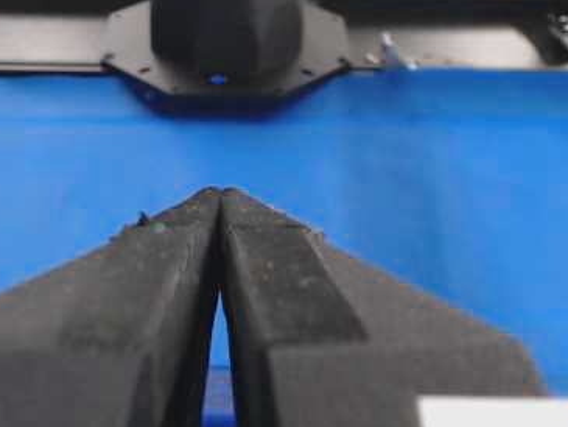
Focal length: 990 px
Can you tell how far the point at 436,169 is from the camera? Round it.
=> Approximately 71 centimeters.
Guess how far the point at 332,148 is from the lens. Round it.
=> 72 centimeters, roughly.
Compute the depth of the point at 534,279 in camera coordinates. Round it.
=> I'd say 12 centimeters.
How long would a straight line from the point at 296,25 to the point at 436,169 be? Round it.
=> Looks like 17 centimeters.
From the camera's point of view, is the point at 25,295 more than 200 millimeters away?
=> no
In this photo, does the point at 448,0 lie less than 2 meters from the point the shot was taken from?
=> yes
